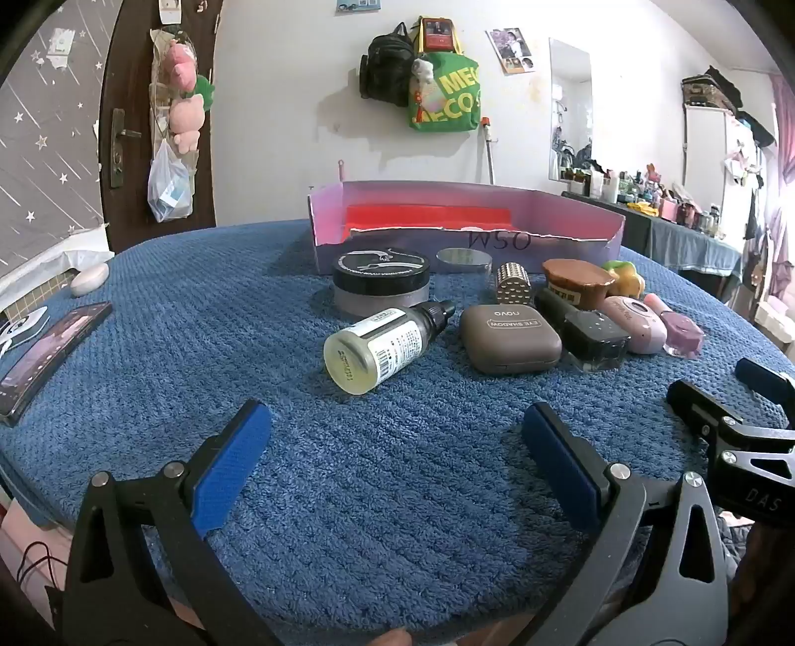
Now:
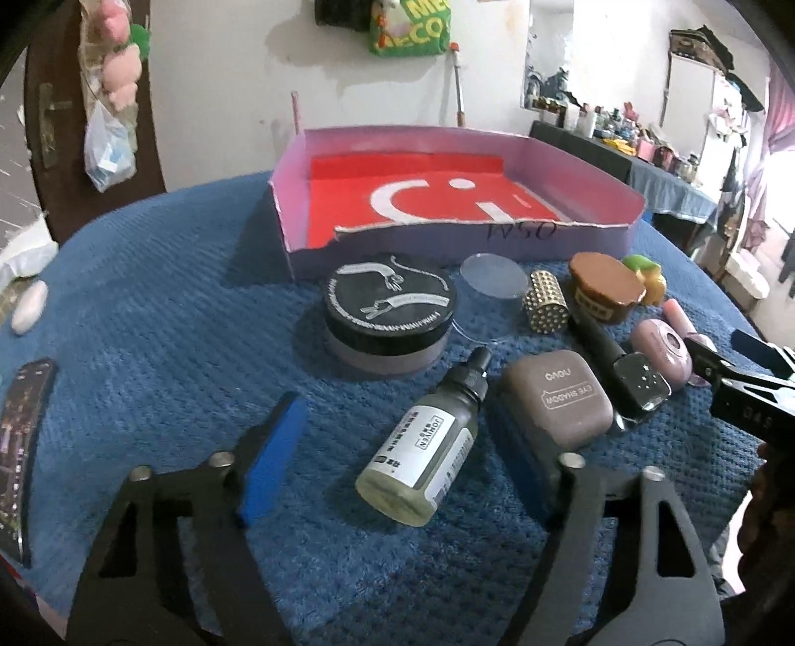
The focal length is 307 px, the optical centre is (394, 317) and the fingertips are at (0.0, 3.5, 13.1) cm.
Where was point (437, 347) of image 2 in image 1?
[411, 297]
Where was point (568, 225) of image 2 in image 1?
[542, 237]
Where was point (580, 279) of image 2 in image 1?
[549, 272]
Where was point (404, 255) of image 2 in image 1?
[398, 249]
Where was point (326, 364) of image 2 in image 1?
[329, 313]
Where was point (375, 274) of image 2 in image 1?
[373, 254]
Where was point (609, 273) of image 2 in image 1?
[578, 267]
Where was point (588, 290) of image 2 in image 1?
[556, 279]
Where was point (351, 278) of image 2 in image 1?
[355, 255]
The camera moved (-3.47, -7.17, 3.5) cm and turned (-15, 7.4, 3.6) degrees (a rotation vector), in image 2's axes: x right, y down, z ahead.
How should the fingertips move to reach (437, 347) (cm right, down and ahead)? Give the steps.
Same point in image 1: (411, 297)
Lens distortion: small
Without the rotation = (411, 297) rotated by (15, -7.4, -3.6) degrees = (367, 213)
Parallax in y = 213 - 347 = -134 px
Pixels from centre = 213 - 317 = -104 px
Depth = (focal length × move down - pixels from centre × move ahead) / parallax = (307 × (-7.17) - (-104) × 3.5) / (-134) = (-2201.19 - (-364)) / (-134) = -1837.19 / (-134) = 13.7 cm
Right of the camera = (x - centre x) × depth / focal length = (437 - 394) × 13.7 / 307 = 1.9 cm
Down from the camera = (y - centre y) × depth / focal length = (347 - 317) × 13.7 / 307 = 1.3 cm
From the fingertips = (right, down, depth) - fingertips = (1.9, 1.3, 13.7) - (0.0, 3.5, 13.1) = (1.9, -2.2, 0.6) cm
Would closing now pinch that exact spot? no
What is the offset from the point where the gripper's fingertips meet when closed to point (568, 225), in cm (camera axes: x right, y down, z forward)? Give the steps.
Same point in image 1: (542, 237)
Lens distortion: large, but it mostly cancels out here
Without the rotation = (542, 237) rotated by (15, -7.4, -3.6) degrees = (501, 141)
Parallax in y = 141 - 225 = -84 px
Pixels from centre = 141 - 317 = -176 px
Depth = (focal length × move down - pixels from centre × move ahead) / parallax = (307 × (-7.17) - (-176) × 3.5) / (-84) = (-2201.19 - (-616)) / (-84) = -1585.19 / (-84) = 18.9 cm
Right of the camera ≈ 12.5 cm
Down from the camera ≈ -6.6 cm
From the fingertips = (right, down, depth) - fingertips = (12.5, -6.6, 18.9) - (0.0, 3.5, 13.1) = (12.5, -10.1, 5.8) cm
Would closing now pinch that exact spot? no
